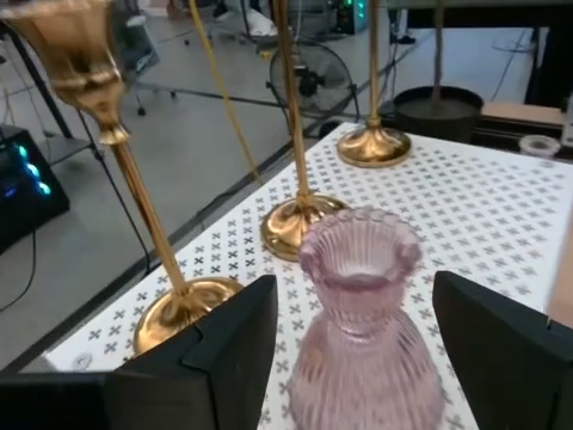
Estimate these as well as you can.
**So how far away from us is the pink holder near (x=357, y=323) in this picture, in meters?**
0.128 meters

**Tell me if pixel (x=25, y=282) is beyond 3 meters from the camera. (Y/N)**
N

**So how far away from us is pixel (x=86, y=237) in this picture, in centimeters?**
203.3 centimeters

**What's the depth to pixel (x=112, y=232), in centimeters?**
204.1 centimeters

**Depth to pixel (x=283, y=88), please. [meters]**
2.566 meters

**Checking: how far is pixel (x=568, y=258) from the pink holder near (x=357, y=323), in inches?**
14.8 inches

